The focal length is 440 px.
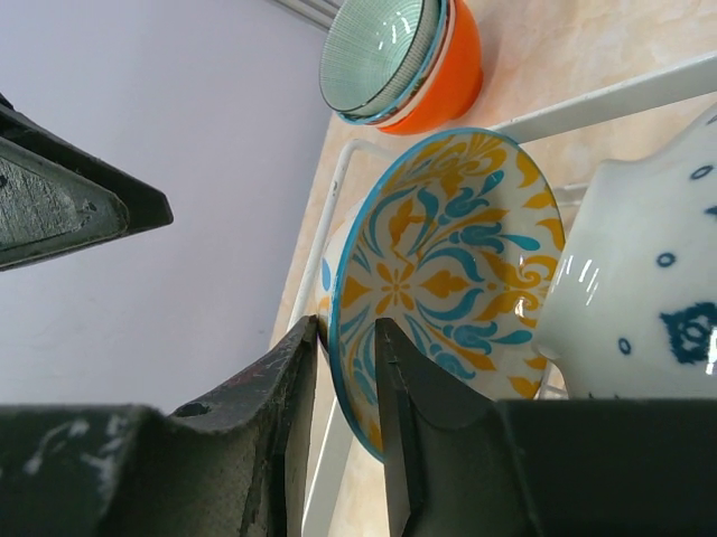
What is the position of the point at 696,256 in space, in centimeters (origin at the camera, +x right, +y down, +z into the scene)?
(4.8, -0.2, 6.1)

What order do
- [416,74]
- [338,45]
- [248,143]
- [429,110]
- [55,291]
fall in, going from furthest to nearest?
[248,143] → [55,291] → [338,45] → [429,110] → [416,74]

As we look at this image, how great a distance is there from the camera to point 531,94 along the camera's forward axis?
0.30 metres

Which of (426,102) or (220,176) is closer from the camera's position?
(426,102)

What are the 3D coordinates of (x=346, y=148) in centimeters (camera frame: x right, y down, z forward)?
(-0.5, -5.4, 19.1)

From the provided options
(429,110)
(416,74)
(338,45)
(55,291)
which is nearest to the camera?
(416,74)

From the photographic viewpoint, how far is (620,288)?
0.240 ft

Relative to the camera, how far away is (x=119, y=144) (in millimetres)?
596

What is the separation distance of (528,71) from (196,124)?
19.28 inches

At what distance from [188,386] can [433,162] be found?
616mm

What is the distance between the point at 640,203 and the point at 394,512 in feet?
0.28

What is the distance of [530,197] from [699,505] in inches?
6.45

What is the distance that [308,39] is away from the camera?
697mm

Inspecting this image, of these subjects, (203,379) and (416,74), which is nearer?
(416,74)

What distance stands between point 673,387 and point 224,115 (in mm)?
686

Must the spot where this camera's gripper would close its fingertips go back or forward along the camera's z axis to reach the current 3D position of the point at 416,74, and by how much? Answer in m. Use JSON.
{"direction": "forward", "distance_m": 0.145}

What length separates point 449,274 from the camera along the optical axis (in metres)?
0.19

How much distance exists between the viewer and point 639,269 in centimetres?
7.0

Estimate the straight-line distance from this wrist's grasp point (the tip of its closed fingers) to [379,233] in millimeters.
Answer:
42

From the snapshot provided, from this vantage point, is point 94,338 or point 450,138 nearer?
point 450,138

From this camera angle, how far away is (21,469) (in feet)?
0.10

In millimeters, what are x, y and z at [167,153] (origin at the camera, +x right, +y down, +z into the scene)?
(-272, -169, 623)

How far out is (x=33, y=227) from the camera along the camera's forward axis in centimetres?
13.2

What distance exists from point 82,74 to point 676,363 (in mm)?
709

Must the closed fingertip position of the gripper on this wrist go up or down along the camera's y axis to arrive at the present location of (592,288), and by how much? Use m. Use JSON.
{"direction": "up", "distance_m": 0.017}

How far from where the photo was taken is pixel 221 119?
0.65 metres

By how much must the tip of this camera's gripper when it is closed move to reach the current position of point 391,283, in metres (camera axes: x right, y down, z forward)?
(0.017, -0.015, 0.029)
